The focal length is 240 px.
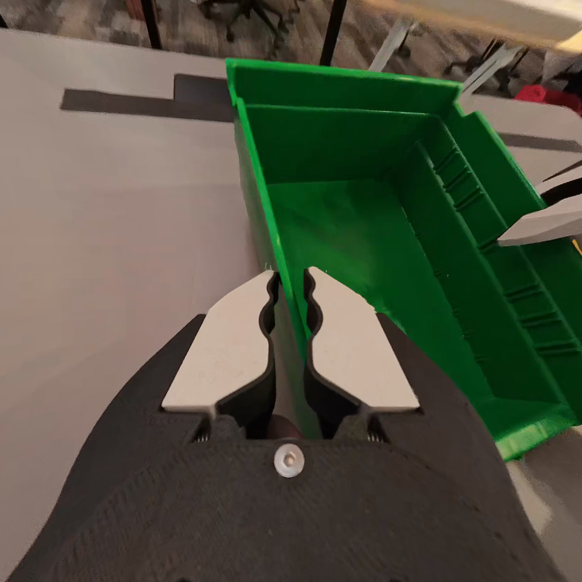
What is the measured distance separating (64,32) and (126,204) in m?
2.386

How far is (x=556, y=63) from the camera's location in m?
2.336

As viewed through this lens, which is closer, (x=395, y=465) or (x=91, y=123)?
(x=395, y=465)

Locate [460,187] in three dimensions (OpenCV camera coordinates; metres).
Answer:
(0.160, -0.098, 0.230)

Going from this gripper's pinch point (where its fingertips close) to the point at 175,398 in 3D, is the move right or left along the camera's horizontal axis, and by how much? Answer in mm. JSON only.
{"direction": "left", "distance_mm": 31}

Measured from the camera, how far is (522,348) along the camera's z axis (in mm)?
200

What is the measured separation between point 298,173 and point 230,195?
0.085 m

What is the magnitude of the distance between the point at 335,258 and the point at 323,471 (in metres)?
0.208

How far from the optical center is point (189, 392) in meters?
0.066

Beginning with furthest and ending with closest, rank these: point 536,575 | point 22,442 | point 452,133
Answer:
point 452,133, point 22,442, point 536,575

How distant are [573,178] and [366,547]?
28.4 centimetres

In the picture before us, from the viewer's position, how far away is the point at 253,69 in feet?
0.552

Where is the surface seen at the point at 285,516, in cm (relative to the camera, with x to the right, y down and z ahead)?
(-0.1, 3.9, 4.2)

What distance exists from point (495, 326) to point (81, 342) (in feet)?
1.134

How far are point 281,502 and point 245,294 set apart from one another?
0.073 m

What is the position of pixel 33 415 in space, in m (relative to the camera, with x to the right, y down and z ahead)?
(-0.174, 0.084, 0.165)

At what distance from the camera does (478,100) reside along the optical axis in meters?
0.544

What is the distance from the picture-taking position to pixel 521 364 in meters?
0.202

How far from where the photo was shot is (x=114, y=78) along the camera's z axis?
345 mm

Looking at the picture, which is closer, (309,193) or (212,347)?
(212,347)

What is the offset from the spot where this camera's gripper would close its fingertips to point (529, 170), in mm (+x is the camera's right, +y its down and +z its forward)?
(431, -207, 299)

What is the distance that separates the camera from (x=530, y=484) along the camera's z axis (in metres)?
0.201

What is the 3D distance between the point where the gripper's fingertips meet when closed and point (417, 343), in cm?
15.8

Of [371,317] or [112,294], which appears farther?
[112,294]

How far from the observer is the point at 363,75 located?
19.2 cm

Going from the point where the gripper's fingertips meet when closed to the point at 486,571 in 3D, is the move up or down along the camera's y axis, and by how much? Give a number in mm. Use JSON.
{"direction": "down", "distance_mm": 52}

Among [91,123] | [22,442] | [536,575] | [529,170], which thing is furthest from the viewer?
[529,170]
